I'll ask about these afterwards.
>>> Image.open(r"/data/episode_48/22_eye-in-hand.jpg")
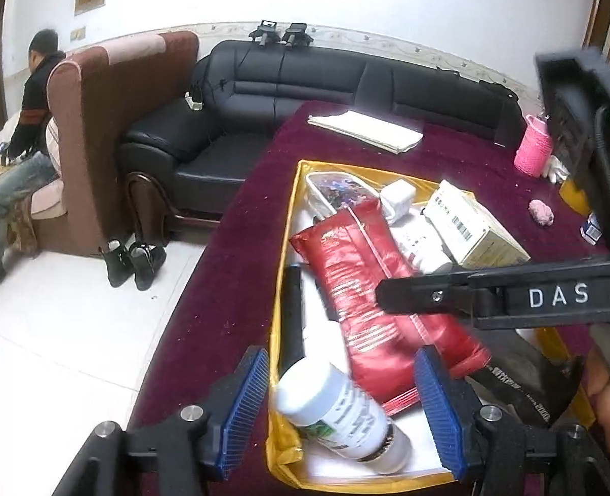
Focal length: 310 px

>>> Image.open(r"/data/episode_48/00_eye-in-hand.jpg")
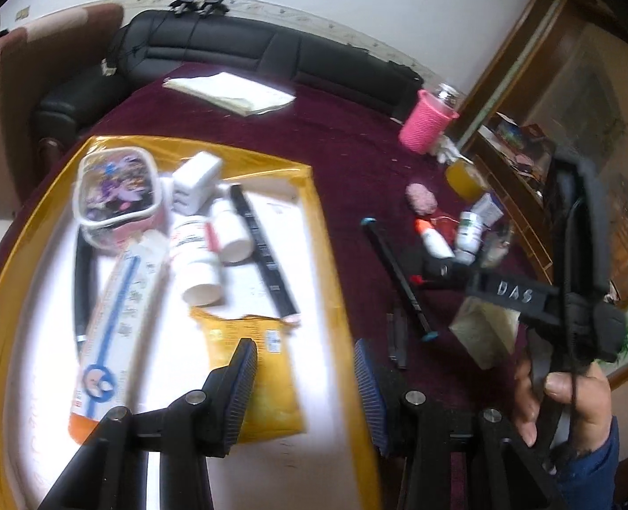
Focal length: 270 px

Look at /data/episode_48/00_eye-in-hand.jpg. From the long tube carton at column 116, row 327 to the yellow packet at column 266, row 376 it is 3.5 inches.
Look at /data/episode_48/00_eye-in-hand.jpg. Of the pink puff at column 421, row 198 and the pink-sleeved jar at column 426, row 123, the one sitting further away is the pink-sleeved jar.
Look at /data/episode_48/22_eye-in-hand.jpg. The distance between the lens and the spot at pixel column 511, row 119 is 53.1 inches.
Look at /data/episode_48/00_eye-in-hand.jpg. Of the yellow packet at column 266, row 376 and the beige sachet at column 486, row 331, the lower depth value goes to the yellow packet.
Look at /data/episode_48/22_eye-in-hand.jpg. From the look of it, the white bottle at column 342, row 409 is 4.3 inches from the camera.
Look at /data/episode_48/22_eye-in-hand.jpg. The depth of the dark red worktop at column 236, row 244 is 10.6 inches.
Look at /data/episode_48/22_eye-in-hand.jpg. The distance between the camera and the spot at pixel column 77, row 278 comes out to 44.6 inches.
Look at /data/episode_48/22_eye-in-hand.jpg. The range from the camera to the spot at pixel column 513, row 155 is 26.6 inches.
